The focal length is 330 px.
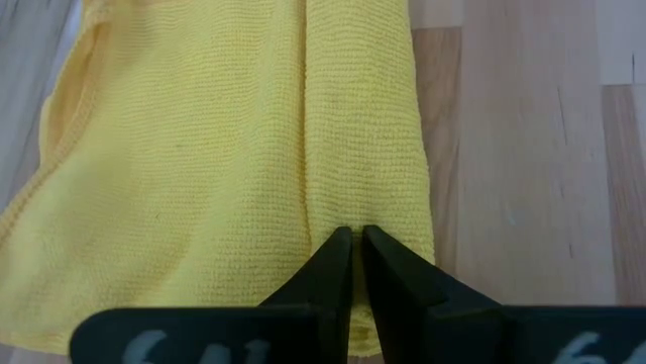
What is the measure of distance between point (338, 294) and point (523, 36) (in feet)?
0.372

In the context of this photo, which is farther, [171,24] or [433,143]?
[171,24]

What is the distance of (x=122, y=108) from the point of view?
0.470 ft

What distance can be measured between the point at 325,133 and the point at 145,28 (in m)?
0.107

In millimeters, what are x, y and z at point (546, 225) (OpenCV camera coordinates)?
(70, 13, 103)

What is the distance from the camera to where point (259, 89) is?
128mm

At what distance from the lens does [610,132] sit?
104mm

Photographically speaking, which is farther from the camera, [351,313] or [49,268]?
[49,268]

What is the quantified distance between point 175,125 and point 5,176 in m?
0.088

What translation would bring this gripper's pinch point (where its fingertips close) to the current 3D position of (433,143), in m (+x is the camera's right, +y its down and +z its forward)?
(0.028, -0.034, 0.007)

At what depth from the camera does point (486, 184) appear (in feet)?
0.360

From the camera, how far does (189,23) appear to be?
14.4cm

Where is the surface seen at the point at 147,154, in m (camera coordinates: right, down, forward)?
(-0.074, -0.013, 0.136)

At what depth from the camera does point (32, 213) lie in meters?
0.134

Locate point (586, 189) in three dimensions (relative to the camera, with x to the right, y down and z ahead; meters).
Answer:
(0.083, 0.001, 0.103)

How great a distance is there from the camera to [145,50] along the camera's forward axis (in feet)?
0.486

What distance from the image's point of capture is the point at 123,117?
14.2 cm

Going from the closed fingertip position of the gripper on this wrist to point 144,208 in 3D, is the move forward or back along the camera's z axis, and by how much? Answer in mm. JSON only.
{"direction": "forward", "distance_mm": 22}

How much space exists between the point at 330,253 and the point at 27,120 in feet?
0.546

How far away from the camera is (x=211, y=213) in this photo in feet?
0.403

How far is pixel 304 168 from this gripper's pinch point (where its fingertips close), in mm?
31

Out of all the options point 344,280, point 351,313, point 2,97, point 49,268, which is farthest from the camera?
point 2,97

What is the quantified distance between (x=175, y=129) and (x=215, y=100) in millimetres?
21

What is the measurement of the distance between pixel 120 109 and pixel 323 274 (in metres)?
0.127

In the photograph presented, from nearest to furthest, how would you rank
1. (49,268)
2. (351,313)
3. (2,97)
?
(351,313) < (49,268) < (2,97)

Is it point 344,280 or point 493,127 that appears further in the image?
point 493,127

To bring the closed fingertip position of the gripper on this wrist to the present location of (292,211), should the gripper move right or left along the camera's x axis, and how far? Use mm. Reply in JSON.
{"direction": "left", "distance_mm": 22}
